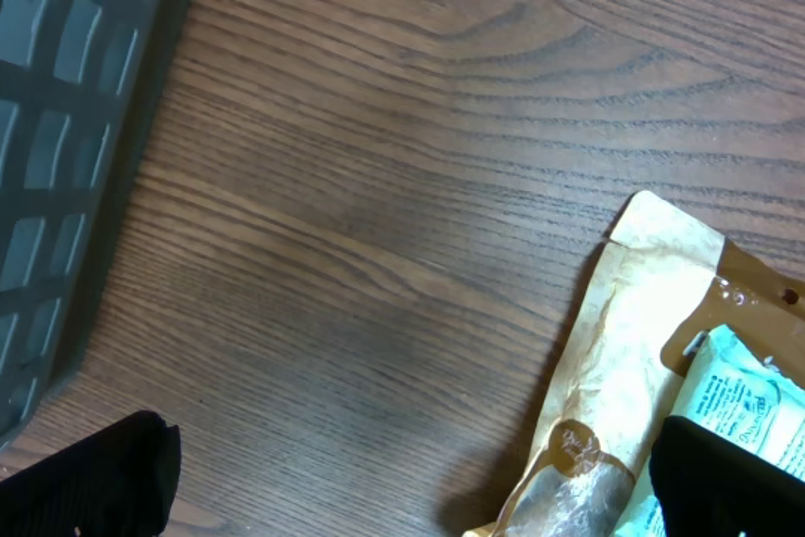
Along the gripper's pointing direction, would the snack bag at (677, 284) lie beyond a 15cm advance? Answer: no
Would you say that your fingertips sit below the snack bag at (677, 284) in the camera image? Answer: yes
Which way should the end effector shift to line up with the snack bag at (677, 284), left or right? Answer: right
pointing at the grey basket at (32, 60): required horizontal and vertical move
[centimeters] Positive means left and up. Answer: [+10.8, +6.6]
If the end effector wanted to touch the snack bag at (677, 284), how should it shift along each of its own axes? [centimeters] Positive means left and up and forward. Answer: [-11.6, -2.3, +11.0]
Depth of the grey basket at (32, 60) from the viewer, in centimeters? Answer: 14.0
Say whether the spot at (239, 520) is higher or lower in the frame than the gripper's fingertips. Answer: lower
